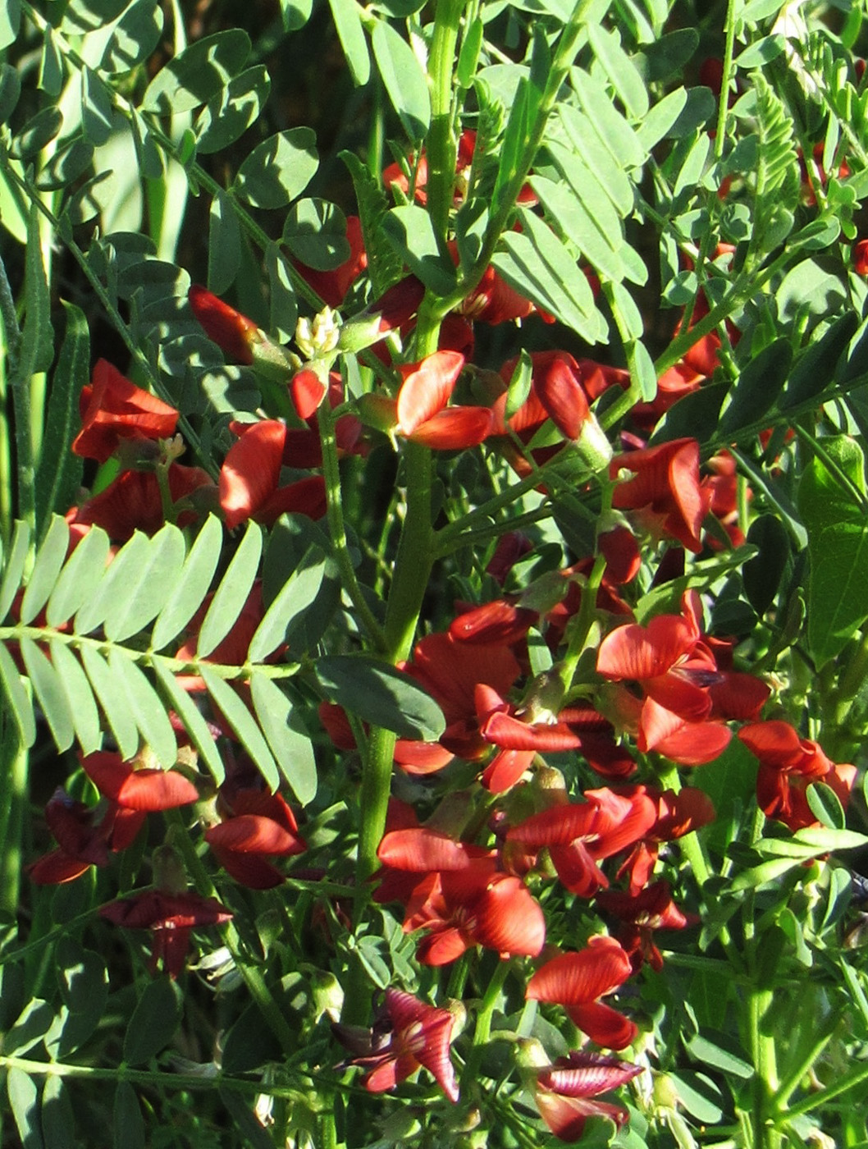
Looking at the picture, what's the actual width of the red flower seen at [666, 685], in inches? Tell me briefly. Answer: The width across the red flower seen at [666, 685] works out to 0.7 inches.
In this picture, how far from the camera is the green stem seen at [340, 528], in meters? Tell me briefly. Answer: The green stem seen at [340, 528] has a depth from the camera of 0.271 meters.
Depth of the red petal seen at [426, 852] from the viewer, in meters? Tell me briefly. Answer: The red petal seen at [426, 852] sits 0.263 meters from the camera.
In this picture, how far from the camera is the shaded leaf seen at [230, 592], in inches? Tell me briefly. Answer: The shaded leaf seen at [230, 592] has a depth from the camera of 10.4 inches.
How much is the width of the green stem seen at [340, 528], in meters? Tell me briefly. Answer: The width across the green stem seen at [340, 528] works out to 0.002 meters.
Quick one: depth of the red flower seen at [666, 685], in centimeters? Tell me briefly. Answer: The red flower seen at [666, 685] sits 26.2 centimeters from the camera.
